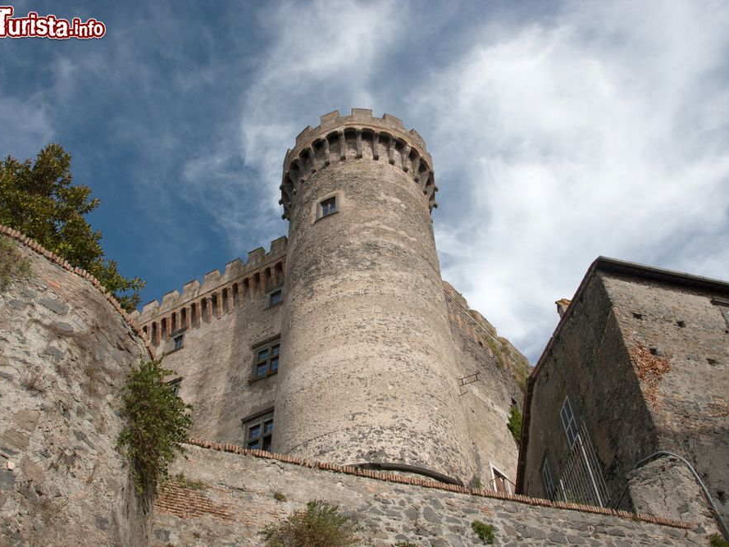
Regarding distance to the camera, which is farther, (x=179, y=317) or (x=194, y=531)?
(x=179, y=317)

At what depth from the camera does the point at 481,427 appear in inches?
941

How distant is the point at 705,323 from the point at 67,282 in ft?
38.6

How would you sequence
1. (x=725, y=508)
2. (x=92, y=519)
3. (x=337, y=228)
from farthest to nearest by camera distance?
(x=337, y=228)
(x=725, y=508)
(x=92, y=519)

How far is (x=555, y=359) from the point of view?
58.9 ft

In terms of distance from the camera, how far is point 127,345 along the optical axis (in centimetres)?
1045

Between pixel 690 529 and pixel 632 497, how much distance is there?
1.02 m

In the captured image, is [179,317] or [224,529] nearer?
[224,529]

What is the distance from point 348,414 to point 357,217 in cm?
698

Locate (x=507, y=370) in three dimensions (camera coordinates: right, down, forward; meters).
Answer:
(5.29, 3.59, 29.35)

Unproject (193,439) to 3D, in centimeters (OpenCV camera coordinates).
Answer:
(-249, 241, 1138)

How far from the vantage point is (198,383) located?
25293 mm

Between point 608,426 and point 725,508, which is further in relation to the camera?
point 608,426

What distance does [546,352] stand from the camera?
18522mm

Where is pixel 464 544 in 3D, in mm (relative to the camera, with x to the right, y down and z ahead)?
(1417, 3836, 11191)

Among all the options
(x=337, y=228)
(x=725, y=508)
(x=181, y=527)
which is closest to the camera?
(x=181, y=527)

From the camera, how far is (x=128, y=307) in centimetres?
1632

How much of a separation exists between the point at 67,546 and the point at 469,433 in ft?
54.1

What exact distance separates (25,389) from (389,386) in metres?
9.69

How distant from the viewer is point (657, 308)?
1552cm

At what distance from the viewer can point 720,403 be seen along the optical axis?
1376cm

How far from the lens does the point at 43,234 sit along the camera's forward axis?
15447 mm

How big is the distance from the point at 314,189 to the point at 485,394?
8.66 m
